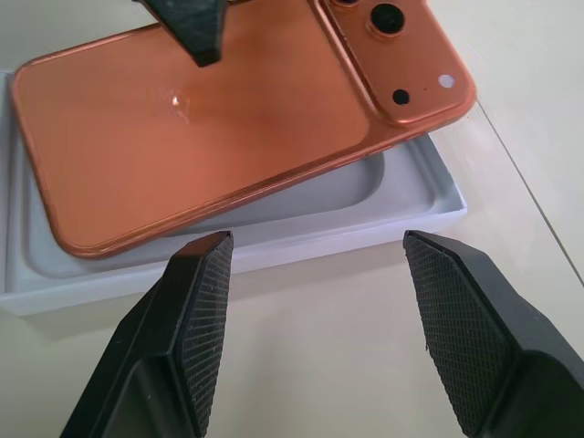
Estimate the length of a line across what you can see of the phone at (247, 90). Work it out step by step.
Physical size ~ 16.5 cm
Endpoints: (33, 172), (433, 19)
Apparent size = sqrt((433 - 33)**2 + (172 - 19)**2) = 428 px
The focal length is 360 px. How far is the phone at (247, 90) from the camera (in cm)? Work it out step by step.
Distance = focal length * physical size / apparent size = 360 * 16.5 / 428 = 13.9 cm
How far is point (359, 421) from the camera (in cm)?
12.2
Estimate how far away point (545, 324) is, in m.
0.060
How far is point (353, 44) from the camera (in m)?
0.145
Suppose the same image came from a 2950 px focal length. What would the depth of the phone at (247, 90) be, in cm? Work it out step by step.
Distance = focal length * physical size / apparent size = 2950 * 16.5 / 428 = 113.7 cm
